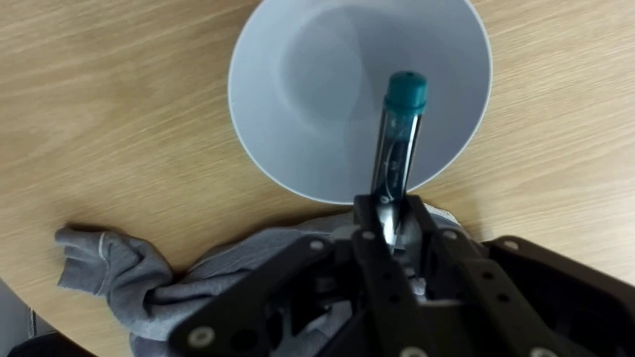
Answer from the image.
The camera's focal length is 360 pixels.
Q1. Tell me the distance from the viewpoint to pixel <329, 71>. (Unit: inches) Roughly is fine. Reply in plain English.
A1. The z-distance from the camera to pixel <329, 71> is 11in.

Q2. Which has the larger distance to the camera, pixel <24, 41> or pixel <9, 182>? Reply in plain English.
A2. Seen from the camera, of pixel <24, 41> and pixel <9, 182> the further one is pixel <9, 182>.

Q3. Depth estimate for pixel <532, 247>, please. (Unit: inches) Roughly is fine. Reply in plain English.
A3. The distance from the camera to pixel <532, 247> comes out to 5in.

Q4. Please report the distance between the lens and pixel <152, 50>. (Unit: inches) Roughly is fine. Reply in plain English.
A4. In this image, the depth of pixel <152, 50> is roughly 11in.

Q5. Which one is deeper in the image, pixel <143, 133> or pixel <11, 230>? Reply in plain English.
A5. Looking at pixel <11, 230> and pixel <143, 133>, the one further back is pixel <11, 230>.

